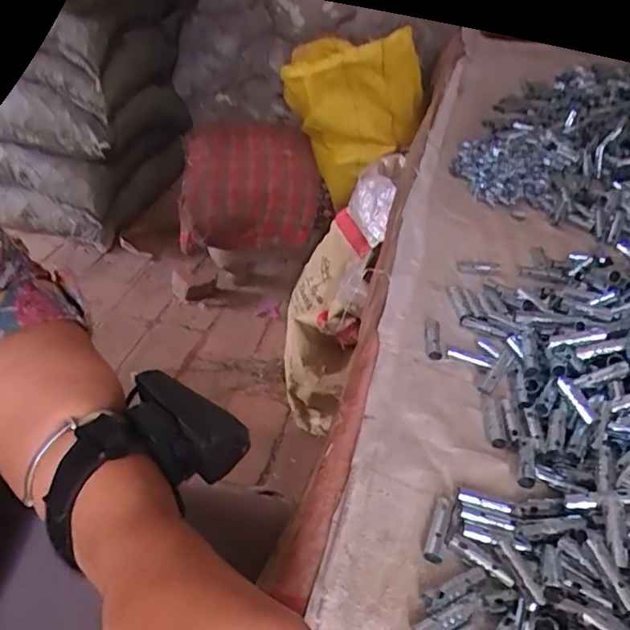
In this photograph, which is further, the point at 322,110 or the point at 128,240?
the point at 128,240

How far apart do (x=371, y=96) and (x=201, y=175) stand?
1.059 feet

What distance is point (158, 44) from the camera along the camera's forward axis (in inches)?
45.20

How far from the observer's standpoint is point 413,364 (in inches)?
17.13

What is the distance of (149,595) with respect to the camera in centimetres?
21.1

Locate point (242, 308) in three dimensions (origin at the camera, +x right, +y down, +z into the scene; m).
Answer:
(-0.148, -0.012, 1.156)

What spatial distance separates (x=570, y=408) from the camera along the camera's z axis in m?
0.394

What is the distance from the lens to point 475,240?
0.577 m

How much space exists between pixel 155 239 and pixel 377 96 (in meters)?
0.561

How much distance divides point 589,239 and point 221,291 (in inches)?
29.57

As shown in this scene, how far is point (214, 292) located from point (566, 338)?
2.762 ft

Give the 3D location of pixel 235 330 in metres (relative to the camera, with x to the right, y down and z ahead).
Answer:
(-0.159, 0.031, 1.125)

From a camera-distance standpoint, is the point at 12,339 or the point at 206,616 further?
the point at 12,339

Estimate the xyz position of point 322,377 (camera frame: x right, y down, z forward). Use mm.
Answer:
(12, 94, 854)

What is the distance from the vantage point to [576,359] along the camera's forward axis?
0.418 metres

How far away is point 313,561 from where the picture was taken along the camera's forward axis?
12.60 inches

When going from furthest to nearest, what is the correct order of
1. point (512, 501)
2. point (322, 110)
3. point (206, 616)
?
point (322, 110) → point (512, 501) → point (206, 616)

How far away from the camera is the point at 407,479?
361 millimetres

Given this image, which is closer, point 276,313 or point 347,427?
point 347,427

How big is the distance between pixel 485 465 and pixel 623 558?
3.60 inches

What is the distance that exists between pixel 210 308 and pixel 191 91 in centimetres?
50.5

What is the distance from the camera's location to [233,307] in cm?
116.0

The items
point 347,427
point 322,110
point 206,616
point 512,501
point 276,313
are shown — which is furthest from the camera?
point 276,313
